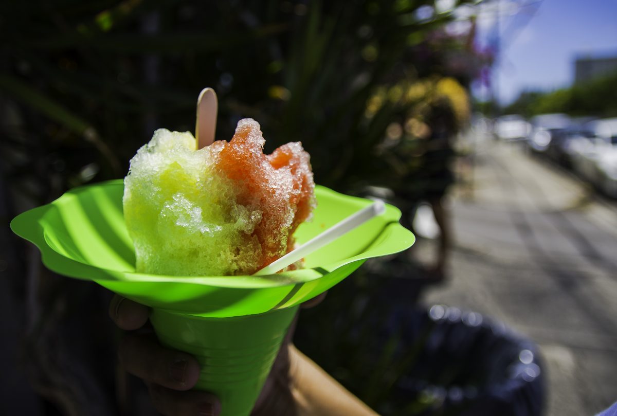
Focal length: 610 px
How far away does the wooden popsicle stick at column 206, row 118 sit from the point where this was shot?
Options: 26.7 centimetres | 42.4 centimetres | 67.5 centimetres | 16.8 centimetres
26.7 centimetres

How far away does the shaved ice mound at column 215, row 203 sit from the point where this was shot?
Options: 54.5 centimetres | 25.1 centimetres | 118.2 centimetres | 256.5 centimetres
25.1 centimetres

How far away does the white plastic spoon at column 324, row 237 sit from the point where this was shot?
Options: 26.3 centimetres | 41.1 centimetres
26.3 centimetres

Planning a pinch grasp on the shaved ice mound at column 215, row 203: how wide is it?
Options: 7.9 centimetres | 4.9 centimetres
7.9 centimetres

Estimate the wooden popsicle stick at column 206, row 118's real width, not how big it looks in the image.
0.8 centimetres.

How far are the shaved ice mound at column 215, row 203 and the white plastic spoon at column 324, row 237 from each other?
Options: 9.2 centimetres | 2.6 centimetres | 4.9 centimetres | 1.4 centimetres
4.9 centimetres

